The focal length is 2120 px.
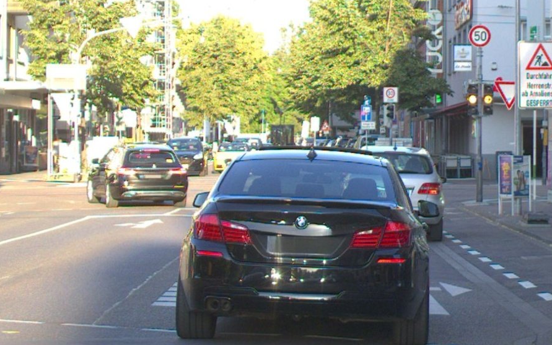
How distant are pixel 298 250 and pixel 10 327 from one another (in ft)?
9.26

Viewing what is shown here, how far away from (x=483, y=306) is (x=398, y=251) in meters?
6.05

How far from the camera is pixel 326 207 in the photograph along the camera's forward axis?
1481cm

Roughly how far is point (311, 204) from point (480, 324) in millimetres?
4090

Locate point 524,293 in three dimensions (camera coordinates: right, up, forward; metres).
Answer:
(2.66, -1.29, 22.66)

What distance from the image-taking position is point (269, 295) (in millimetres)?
14743

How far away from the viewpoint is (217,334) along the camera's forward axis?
15541 mm

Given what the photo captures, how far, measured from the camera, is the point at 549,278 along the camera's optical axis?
80.5 ft

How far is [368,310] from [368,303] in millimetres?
56

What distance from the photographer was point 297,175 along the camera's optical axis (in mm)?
14719

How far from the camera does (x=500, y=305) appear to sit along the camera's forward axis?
21.0 metres

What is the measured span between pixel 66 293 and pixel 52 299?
1.03m

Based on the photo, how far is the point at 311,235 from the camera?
14757mm

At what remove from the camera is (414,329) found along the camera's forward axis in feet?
50.3

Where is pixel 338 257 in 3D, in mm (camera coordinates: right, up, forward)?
(432, -582, 14669)

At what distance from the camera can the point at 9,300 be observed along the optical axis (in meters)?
19.2

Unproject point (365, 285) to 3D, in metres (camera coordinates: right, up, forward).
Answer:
(0.62, -0.77, 14.59)

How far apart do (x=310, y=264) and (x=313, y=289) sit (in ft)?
0.67
